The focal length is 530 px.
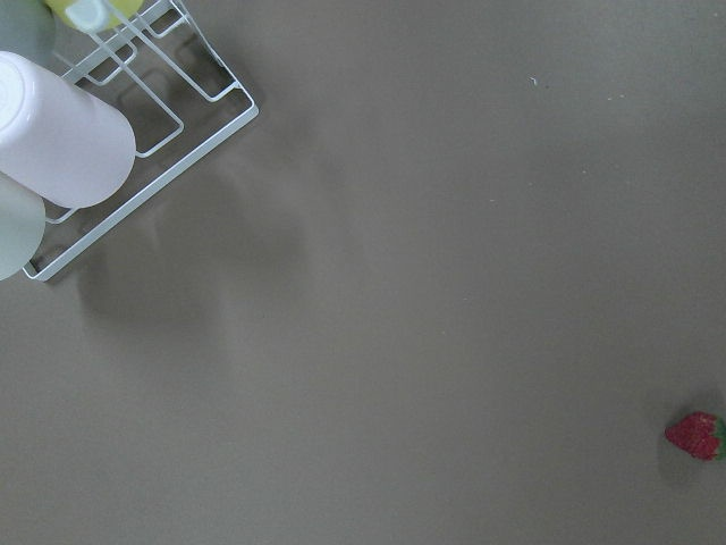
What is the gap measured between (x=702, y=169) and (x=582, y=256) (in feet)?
0.377

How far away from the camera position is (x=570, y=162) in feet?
1.343

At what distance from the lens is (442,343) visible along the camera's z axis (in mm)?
395

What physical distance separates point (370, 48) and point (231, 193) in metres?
0.166

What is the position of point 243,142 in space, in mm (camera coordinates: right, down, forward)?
(-98, -109, 432)

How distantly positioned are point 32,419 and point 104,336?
0.276 feet

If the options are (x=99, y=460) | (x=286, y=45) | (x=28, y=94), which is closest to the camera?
(x=28, y=94)

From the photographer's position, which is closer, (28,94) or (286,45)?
(28,94)

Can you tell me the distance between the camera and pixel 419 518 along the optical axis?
1.237ft

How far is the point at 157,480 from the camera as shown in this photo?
15.53 inches

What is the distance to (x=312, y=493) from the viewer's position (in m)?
0.385

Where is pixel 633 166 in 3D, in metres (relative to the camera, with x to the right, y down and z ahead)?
(0.208, -0.084, 0.405)

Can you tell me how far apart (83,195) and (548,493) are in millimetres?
371

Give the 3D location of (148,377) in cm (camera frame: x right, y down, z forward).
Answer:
(-16.6, 7.9, 40.7)

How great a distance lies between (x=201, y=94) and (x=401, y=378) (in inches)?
11.15

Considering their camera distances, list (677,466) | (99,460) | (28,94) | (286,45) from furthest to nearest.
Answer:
1. (286,45)
2. (99,460)
3. (677,466)
4. (28,94)

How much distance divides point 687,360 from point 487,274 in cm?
15.5

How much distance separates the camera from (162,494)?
393 mm

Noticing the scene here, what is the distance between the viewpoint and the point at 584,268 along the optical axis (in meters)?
0.396

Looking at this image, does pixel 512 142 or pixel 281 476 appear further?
pixel 512 142

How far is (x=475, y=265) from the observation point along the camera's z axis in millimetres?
402

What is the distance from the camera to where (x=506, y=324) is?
0.394 metres
